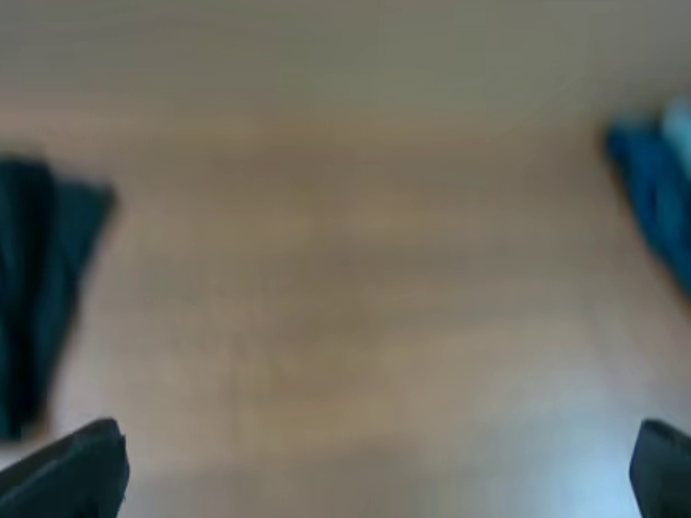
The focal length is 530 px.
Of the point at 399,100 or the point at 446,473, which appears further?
the point at 399,100

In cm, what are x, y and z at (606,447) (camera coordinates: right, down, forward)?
(24.2, 17.5, 46.6)

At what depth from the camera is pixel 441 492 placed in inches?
16.43

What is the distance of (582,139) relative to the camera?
2.394ft

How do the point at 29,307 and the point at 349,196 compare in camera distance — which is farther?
the point at 349,196

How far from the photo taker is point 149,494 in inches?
14.98

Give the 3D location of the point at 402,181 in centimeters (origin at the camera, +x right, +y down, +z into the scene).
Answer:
(6.8, -9.0, 60.7)

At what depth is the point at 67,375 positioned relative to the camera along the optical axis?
0.416 meters

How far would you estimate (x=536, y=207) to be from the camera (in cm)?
62.9

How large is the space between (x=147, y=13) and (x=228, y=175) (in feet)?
0.536

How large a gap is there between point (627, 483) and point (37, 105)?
2.217ft

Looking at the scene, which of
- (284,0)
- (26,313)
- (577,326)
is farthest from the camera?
(577,326)

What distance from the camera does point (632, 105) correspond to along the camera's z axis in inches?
28.06

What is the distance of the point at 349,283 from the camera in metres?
0.514

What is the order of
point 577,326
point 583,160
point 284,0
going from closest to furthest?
point 284,0
point 577,326
point 583,160

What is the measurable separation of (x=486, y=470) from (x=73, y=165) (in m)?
0.478

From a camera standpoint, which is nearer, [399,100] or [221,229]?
[221,229]

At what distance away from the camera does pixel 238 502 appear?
38.8 centimetres

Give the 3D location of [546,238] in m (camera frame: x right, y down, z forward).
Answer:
(0.238, -0.025, 0.603)

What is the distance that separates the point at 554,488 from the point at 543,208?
1.088 feet

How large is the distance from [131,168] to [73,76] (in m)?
0.103

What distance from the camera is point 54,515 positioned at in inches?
3.08

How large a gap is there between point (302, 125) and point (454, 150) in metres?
0.192
